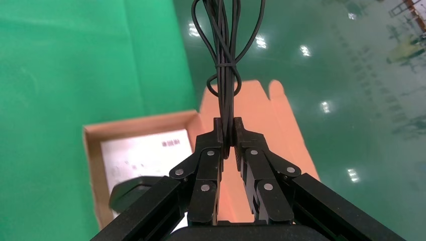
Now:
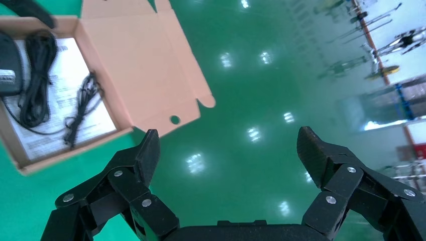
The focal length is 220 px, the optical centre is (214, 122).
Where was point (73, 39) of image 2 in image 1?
[184, 130]
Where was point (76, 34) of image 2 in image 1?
[190, 126]
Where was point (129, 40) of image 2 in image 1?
hidden
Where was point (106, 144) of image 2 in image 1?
out of view
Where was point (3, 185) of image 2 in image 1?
out of view
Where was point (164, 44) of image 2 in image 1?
[276, 136]
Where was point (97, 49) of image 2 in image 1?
hidden
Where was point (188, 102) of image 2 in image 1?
hidden
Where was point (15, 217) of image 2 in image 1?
out of view
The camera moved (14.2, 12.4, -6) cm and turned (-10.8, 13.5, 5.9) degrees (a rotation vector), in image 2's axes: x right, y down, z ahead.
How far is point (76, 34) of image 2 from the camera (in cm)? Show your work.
In image 1: (190, 126)
Lens distortion: small
With the camera's turn undone = (190, 126) rotated by (10.8, -13.5, -5.9) degrees = (133, 89)
Disparity in x = 133 - 76 = 57 px
Pixels from centre = 133 - 214 = -81 px
Depth = (focal length × move right - pixels from centre × move ahead) / disparity = (220 × 14.2 - (-81) × (-6)) / 57 = (3124 - 486) / 57 = 2638 / 57 = 46.3 cm
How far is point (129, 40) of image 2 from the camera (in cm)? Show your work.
In image 1: hidden, so can't triangulate
Depth by eye ≈ 48.3 cm
